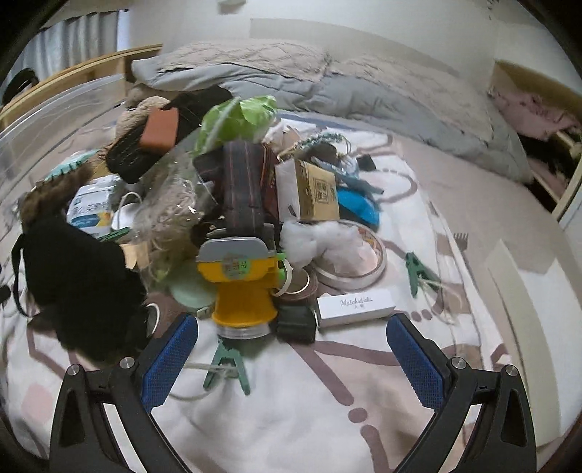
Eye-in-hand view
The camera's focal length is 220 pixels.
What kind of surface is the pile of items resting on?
The items are piled on a white cloth with a darker printed pattern.
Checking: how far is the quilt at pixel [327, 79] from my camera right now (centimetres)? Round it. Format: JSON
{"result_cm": 58}
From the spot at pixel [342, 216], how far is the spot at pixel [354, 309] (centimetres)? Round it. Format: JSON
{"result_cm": 12}
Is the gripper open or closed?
Open
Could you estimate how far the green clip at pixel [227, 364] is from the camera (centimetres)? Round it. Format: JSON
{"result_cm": 14}
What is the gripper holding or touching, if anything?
Nothing is held
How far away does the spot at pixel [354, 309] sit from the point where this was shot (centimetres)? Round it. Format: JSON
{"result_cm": 16}
